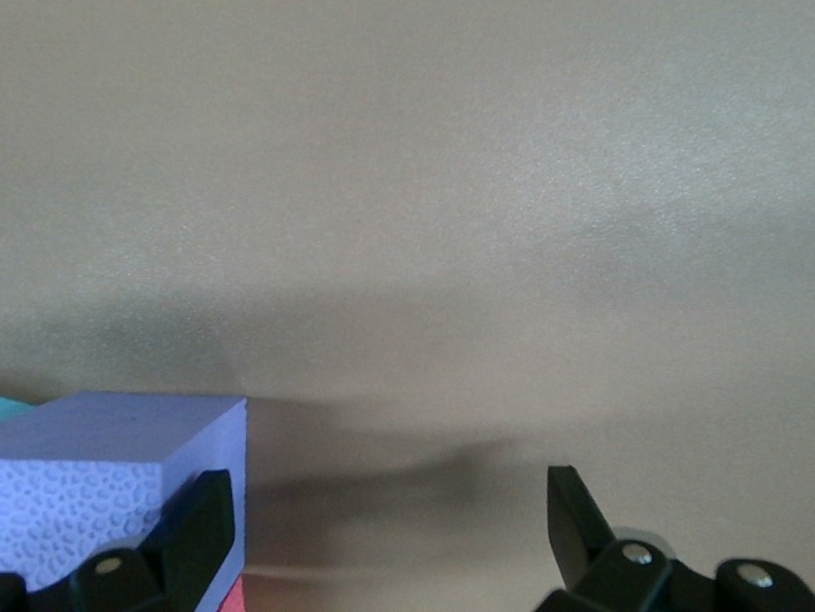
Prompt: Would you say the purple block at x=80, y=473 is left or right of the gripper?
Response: left

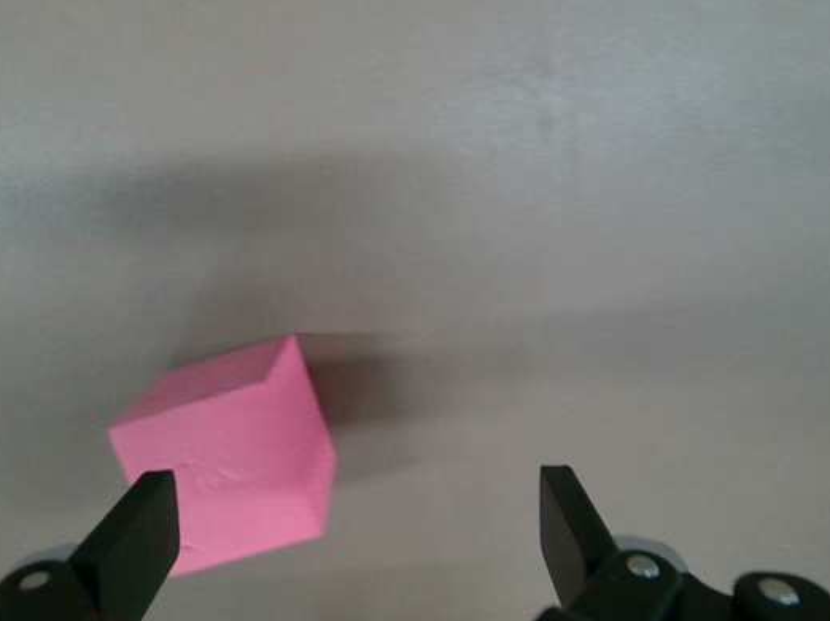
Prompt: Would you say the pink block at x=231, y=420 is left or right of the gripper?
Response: left

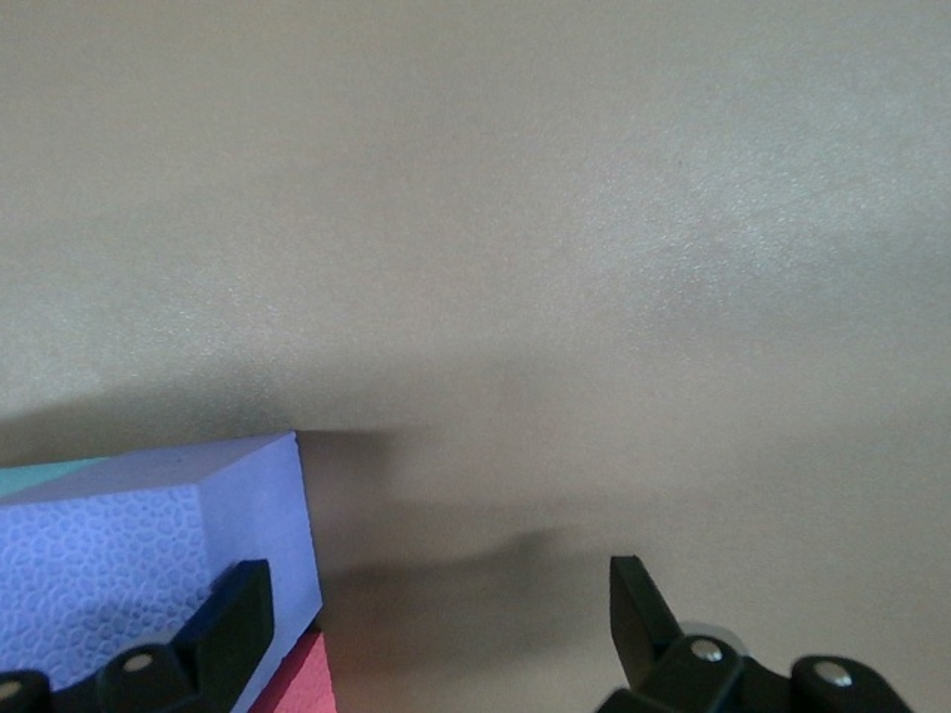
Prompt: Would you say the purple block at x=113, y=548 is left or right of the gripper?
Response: left

